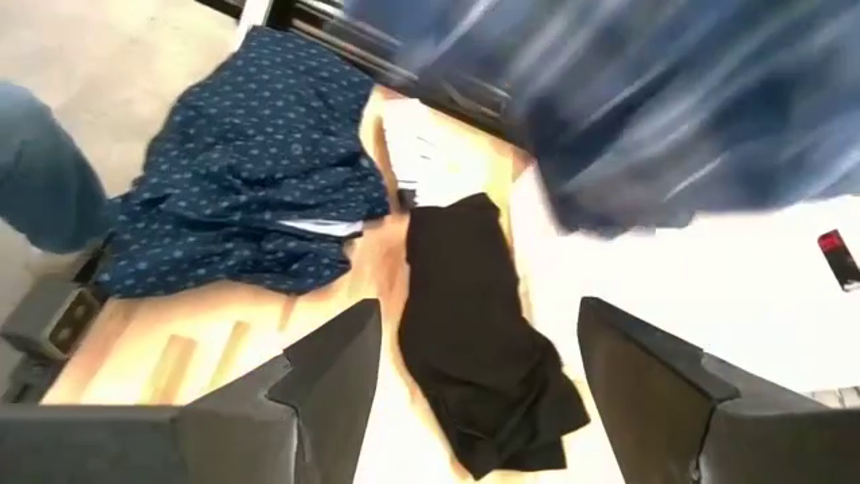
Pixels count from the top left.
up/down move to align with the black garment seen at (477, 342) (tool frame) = Down 17 cm.
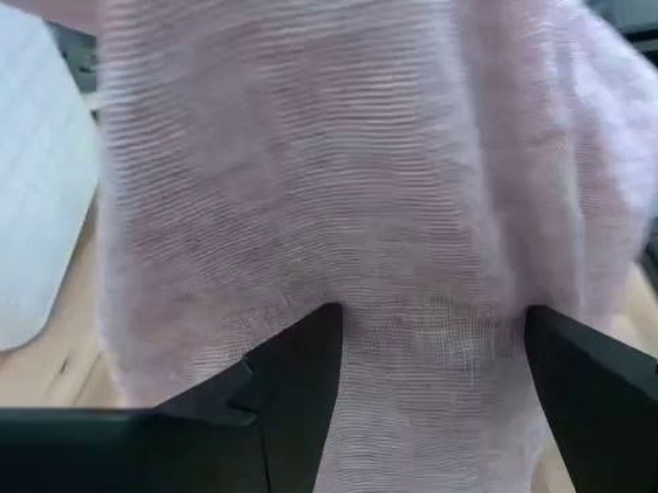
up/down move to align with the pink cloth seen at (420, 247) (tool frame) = Up 2 cm.
